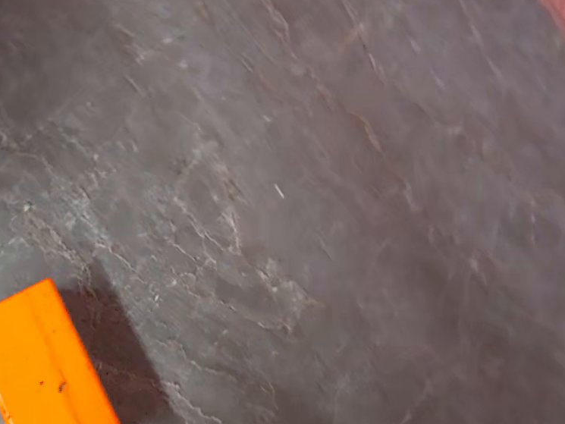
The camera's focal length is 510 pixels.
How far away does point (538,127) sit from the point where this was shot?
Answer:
0.313 meters
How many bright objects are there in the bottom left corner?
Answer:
One
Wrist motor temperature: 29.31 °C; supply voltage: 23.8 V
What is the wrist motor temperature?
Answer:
29.31 °C
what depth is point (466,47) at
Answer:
0.306 meters
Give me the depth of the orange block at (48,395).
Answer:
0.141 meters
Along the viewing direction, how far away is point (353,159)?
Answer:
0.254 meters
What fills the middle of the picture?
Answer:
A veined stone-like surface
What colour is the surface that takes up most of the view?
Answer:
The surface is mostly grey.
